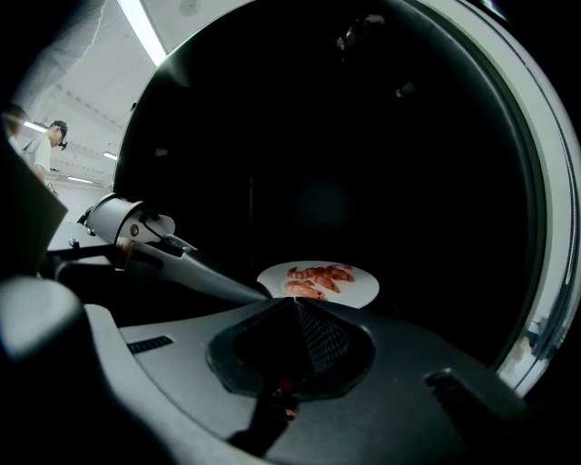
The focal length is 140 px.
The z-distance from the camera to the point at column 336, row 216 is 32.4 cm.
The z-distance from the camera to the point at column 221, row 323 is 5.7 cm.
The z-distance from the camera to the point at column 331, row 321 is 7.1 cm.
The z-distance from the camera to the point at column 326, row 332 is 7.4 cm.
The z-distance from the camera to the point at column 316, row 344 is 8.1 cm.
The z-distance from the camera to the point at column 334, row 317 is 7.0 cm.
